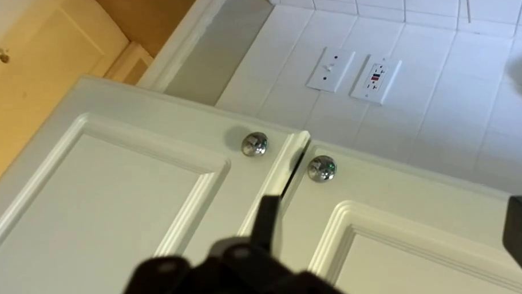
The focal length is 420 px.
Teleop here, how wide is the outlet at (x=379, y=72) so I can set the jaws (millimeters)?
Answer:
Close to 66 millimeters.
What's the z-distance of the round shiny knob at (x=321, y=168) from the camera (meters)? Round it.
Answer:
Somewhere near 0.42 meters.
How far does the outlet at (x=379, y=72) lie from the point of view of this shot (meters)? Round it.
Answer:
0.85 meters or so.
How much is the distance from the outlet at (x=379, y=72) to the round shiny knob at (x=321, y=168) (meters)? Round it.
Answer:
It's about 0.49 meters.
